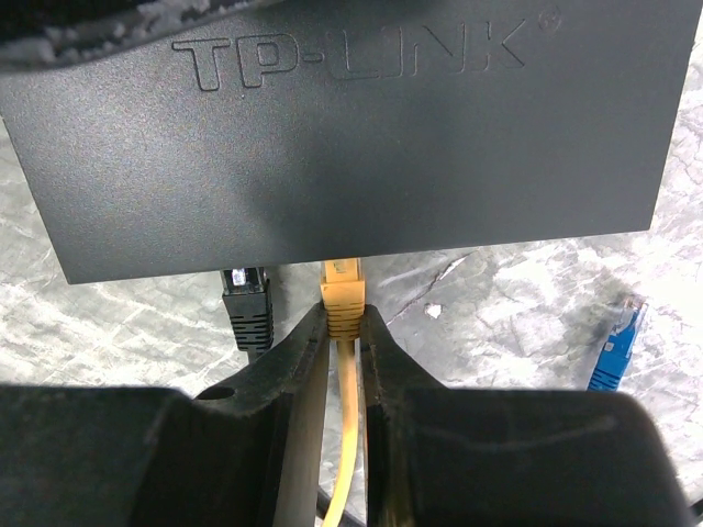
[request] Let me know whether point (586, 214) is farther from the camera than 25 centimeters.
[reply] no
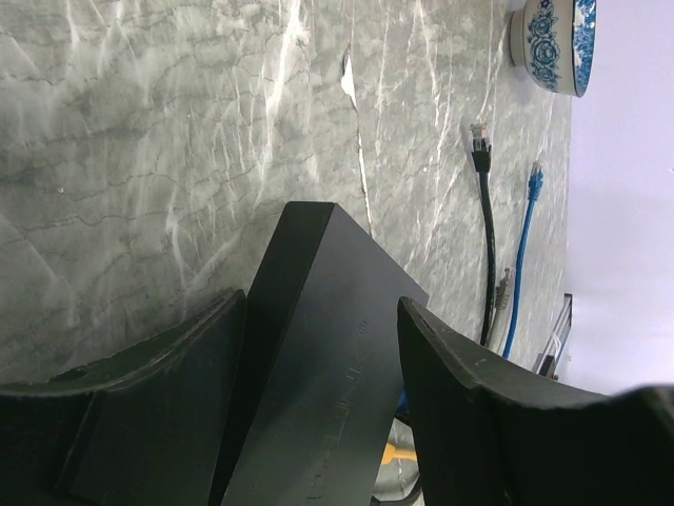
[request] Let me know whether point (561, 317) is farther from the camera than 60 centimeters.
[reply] yes
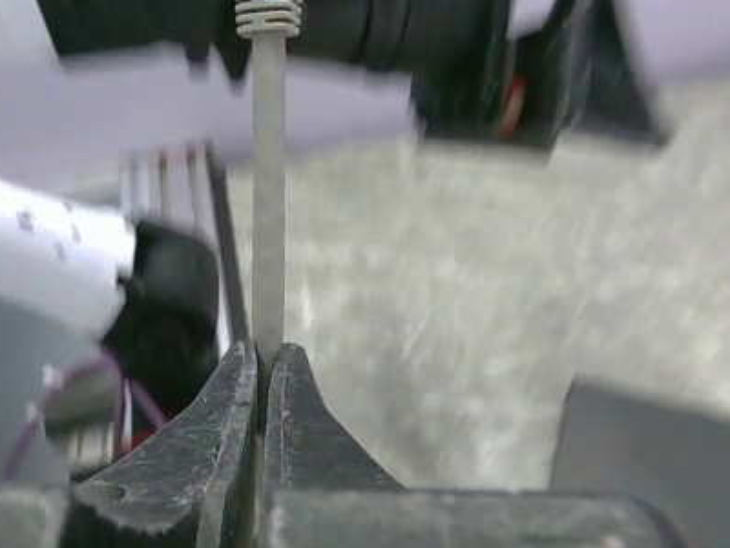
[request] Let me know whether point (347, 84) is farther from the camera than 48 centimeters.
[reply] yes
